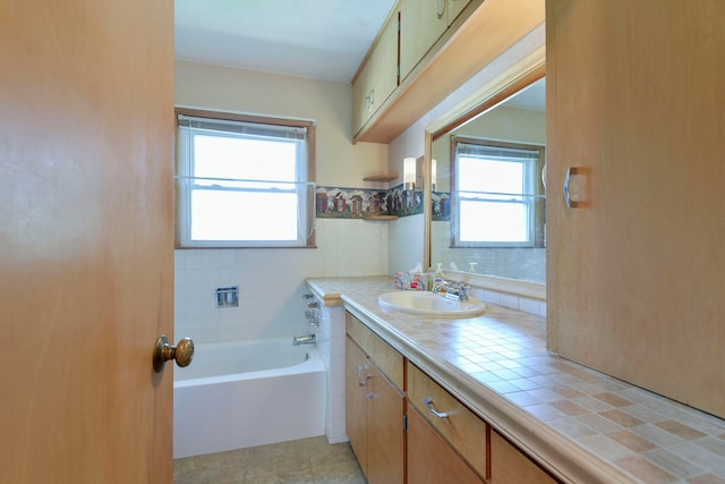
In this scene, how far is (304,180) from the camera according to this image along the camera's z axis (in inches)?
99.3

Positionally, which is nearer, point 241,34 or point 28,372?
point 28,372

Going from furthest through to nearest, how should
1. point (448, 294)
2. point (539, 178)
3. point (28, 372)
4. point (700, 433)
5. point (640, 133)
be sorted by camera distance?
point (448, 294), point (539, 178), point (640, 133), point (700, 433), point (28, 372)

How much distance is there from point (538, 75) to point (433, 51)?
0.42m

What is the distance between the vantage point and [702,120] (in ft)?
1.71

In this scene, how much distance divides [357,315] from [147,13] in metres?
1.25

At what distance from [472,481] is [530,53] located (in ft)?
4.37

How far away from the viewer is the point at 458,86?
1617 millimetres

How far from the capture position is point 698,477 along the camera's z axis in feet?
1.27

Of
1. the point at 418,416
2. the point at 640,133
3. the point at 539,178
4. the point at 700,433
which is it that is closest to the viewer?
the point at 700,433

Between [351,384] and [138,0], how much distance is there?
5.37 ft

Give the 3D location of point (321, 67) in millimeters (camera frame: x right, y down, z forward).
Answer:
(-298, -1258, 2342)

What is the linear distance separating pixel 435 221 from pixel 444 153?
0.39 meters

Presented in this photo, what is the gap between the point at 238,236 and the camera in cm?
241

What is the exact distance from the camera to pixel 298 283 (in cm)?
248

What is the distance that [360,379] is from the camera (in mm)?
1476

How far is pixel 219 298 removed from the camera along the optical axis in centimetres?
233

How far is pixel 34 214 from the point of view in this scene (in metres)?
0.32

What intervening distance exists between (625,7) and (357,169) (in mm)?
2057

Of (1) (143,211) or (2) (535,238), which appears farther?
(2) (535,238)

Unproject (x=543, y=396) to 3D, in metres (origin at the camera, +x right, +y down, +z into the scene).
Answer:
(0.33, 0.28, 0.59)

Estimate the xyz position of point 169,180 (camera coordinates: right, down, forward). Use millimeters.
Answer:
(-424, -134, 713)

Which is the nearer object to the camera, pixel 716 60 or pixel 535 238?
pixel 716 60
